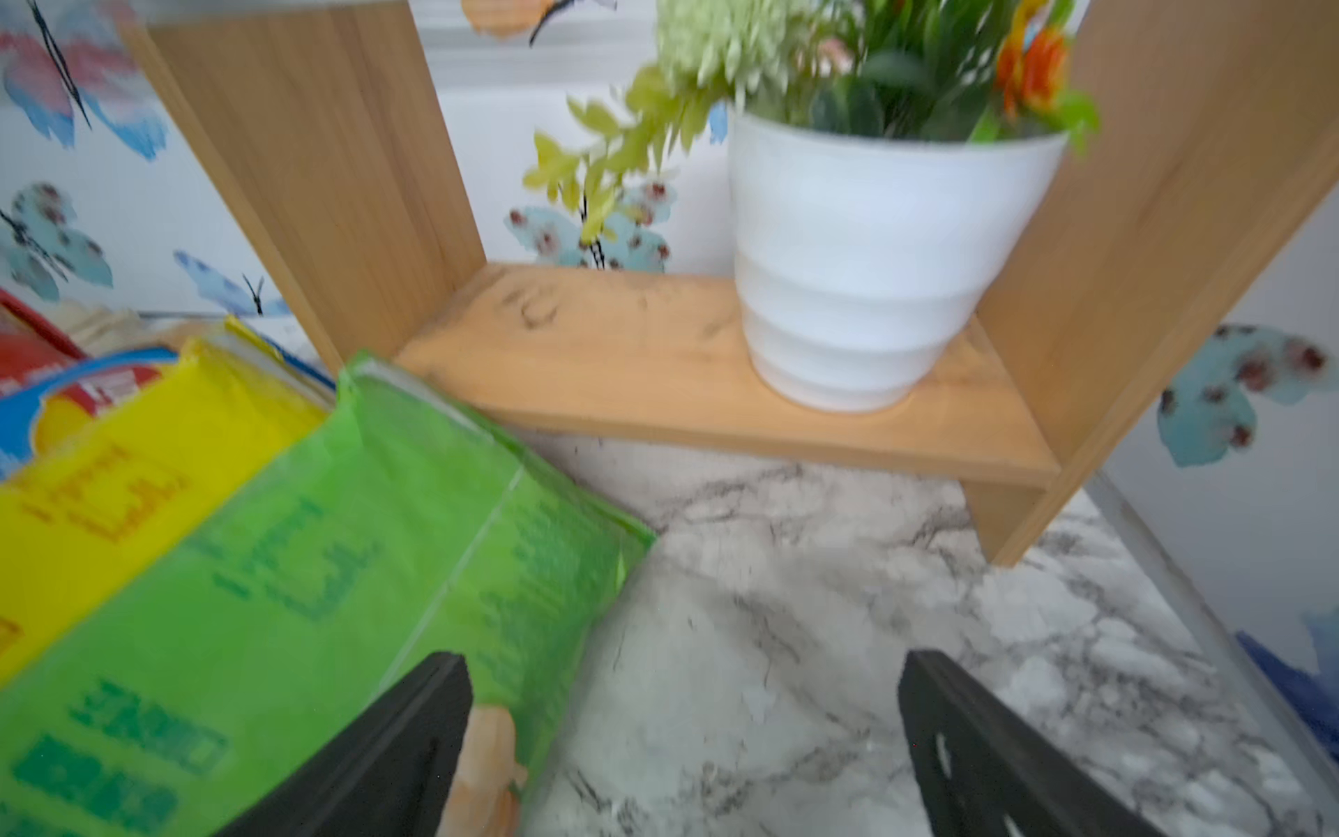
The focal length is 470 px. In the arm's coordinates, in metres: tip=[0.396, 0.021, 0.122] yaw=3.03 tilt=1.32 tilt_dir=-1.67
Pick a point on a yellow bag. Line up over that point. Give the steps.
Yellow bag: pixel (155, 451)
Where the gripper would land: (678, 833)
Gap right in the image ~ -0.203 m
Gap up in the image ~ 0.087 m
Image right, in the arm's axes = (cos(yaw), sin(yaw)) = (cos(3.03), sin(3.03)) = (-0.994, 0.111)
Image up, in the arm's axes = (-sin(yaw), cos(yaw)) = (-0.111, -0.994)
Move = gap right * image right + gap up * image up = -0.203 * (-0.994, 0.111) + 0.087 * (-0.111, -0.994) = (0.192, -0.109) m
New position = tip + move = (0.396, 0.021) + (0.192, -0.109) = (0.588, -0.088) m
Length of the move = sqrt(0.192**2 + (-0.109)**2) = 0.221 m
Lined up already (within 0.02 m)? 0.221 >= 0.02, so no
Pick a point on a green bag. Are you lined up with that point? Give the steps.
Green bag: pixel (406, 542)
Where the gripper would land: (678, 833)
Gap right in the image ~ -0.095 m
Gap up in the image ~ 0.058 m
Image right, in the arm's axes = (cos(yaw), sin(yaw)) = (cos(3.03), sin(3.03)) = (-0.994, 0.111)
Image up, in the arm's axes = (-sin(yaw), cos(yaw)) = (-0.111, -0.994)
Move = gap right * image right + gap up * image up = -0.095 * (-0.994, 0.111) + 0.058 * (-0.111, -0.994) = (0.088, -0.068) m
New position = tip + move = (0.396, 0.021) + (0.088, -0.068) = (0.484, -0.047) m
Length of the move = sqrt(0.088**2 + (-0.068)**2) = 0.111 m
Lined up (within 0.02 m)? 0.111 >= 0.02, so no
